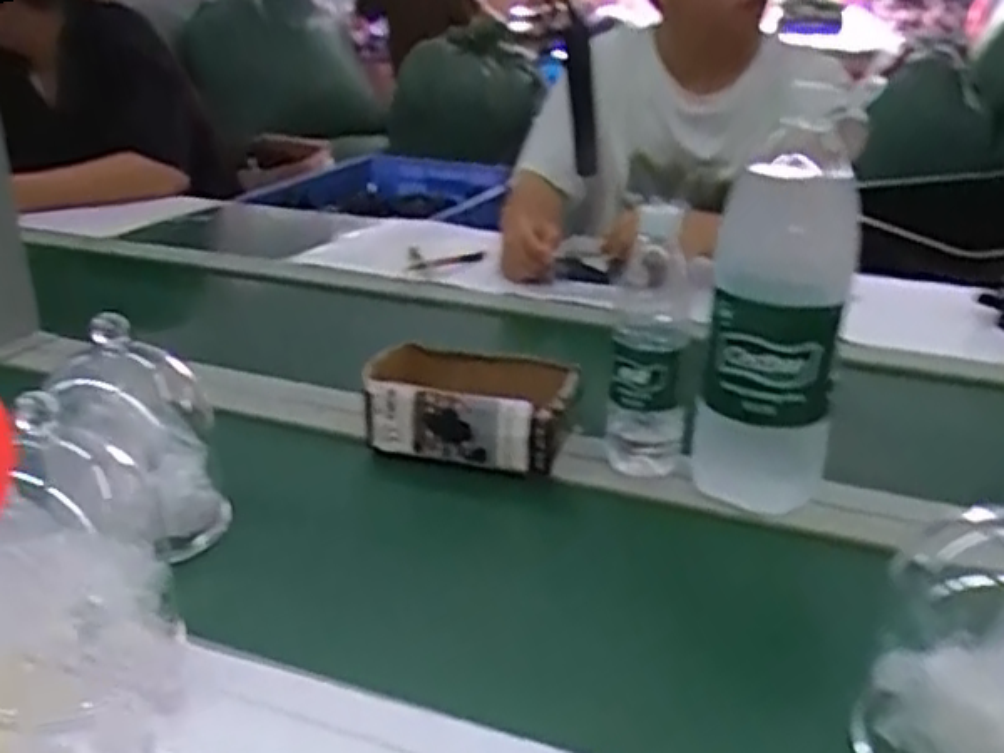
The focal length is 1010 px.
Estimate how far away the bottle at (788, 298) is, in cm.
75.3
